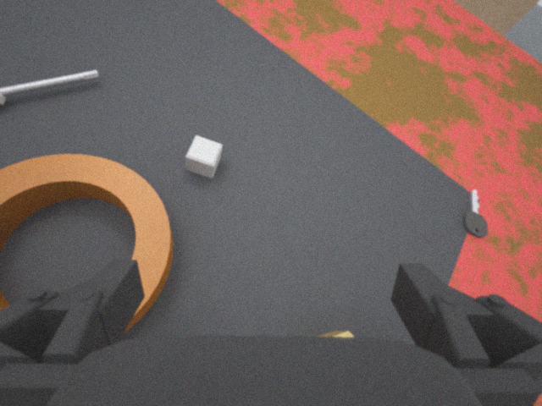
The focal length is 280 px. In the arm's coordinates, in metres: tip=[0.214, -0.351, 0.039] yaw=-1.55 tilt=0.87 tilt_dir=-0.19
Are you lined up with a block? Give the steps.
Block: pixel (203, 156)
Where the gripper would land, going straight down: (239, 299)
Error right in the picture ≈ -0.033 m
Error up in the picture ≈ 0.093 m
Picture right, in the arm's axes = (cos(yaw), sin(yaw)) = (cos(-1.55), sin(-1.55)) = (0.021, -1.000)
Picture up, in the arm's axes = (-sin(yaw), cos(yaw)) = (1.000, 0.021)
Move = error right × picture right + error up × picture up = -0.033 × (0.021, -1.000) + 0.093 × (1.000, 0.021) = (0.092, 0.035) m
Target = tip + move = (0.214, -0.351) + (0.092, 0.035) = (0.306, -0.316) m
Length of the move = √(0.092² + 0.035²) = 0.098 m
Lined up (within 0.02 m)? 0.098 ≥ 0.02, so no
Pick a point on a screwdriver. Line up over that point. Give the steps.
Screwdriver: pixel (46, 84)
Where the gripper would land, going straight down: (239, 299)
Error right in the picture ≈ -0.149 m
Error up in the picture ≈ 0.142 m
Picture right, in the arm's axes = (cos(yaw), sin(yaw)) = (cos(-1.55), sin(-1.55)) = (0.021, -1.000)
Picture up, in the arm's axes = (-sin(yaw), cos(yaw)) = (1.000, 0.021)
Move = error right × picture right + error up × picture up = -0.149 × (0.021, -1.000) + 0.142 × (1.000, 0.021) = (0.139, 0.152) m
Target = tip + move = (0.214, -0.351) + (0.139, 0.152) = (0.353, -0.199) m
Length of the move = √(0.139² + 0.152²) = 0.206 m
Lined up already (within 0.02 m)? 0.206 ≥ 0.02, so no
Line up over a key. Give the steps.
Key: pixel (474, 219)
Where the gripper would land, going straight down: (239, 299)
Error right in the picture ≈ 0.214 m
Error up in the picture ≈ 0.077 m
Picture right, in the arm's axes = (cos(yaw), sin(yaw)) = (cos(-1.55), sin(-1.55)) = (0.021, -1.000)
Picture up, in the arm's axes = (-sin(yaw), cos(yaw)) = (1.000, 0.021)
Move = error right × picture right + error up × picture up = 0.214 × (0.021, -1.000) + 0.077 × (1.000, 0.021) = (0.081, -0.212) m
Target = tip + move = (0.214, -0.351) + (0.081, -0.212) = (0.295, -0.563) m
Length of the move = √(0.081² + (-0.212)²) = 0.227 m
Lined up already (within 0.02 m)? 0.227 ≥ 0.02, so no
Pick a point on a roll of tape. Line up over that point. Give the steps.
Roll of tape: pixel (97, 183)
Where the gripper would land, going straight down: (239, 299)
Error right in the picture ≈ -0.092 m
Error up in the picture ≈ 0.062 m
Picture right, in the arm's axes = (cos(yaw), sin(yaw)) = (cos(-1.55), sin(-1.55)) = (0.021, -1.000)
Picture up, in the arm's axes = (-sin(yaw), cos(yaw)) = (1.000, 0.021)
Move = error right × picture right + error up × picture up = -0.092 × (0.021, -1.000) + 0.062 × (1.000, 0.021) = (0.060, 0.093) m
Target = tip + move = (0.214, -0.351) + (0.060, 0.093) = (0.274, -0.258) m
Length of the move = √(0.060² + 0.093²) = 0.111 m
Lined up already (within 0.02 m)? 0.111 ≥ 0.02, so no
